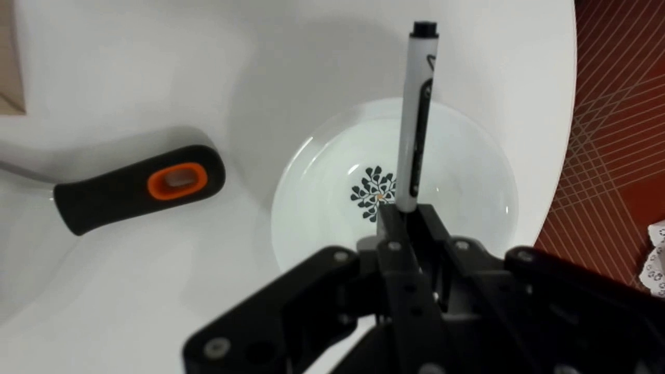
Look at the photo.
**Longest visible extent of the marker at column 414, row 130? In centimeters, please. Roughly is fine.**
That's around 8 cm.

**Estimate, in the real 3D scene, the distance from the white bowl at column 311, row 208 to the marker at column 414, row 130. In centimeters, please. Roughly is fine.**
Estimated: 13 cm.

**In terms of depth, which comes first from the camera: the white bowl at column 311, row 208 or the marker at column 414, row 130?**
Closer: the marker

